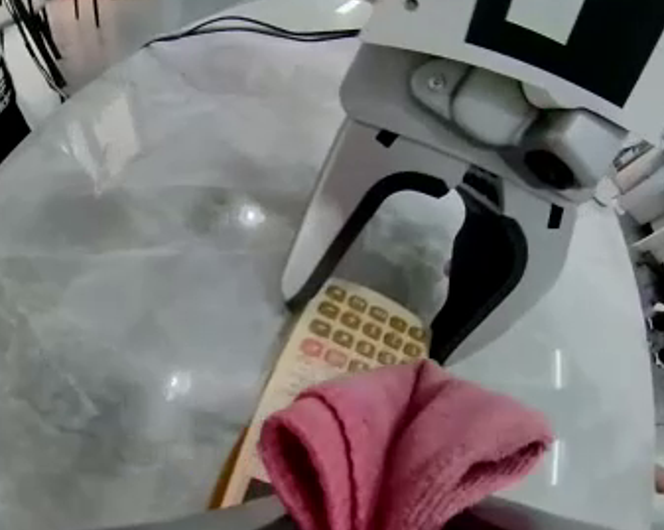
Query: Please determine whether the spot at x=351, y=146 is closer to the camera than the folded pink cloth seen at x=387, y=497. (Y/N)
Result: N
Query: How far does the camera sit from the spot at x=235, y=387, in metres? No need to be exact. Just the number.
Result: 0.14
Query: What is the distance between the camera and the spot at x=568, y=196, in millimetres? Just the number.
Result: 99
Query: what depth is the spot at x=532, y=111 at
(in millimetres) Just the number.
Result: 82
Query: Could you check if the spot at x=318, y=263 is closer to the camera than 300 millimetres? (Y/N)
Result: Y
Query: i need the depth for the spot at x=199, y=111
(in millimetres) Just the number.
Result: 236
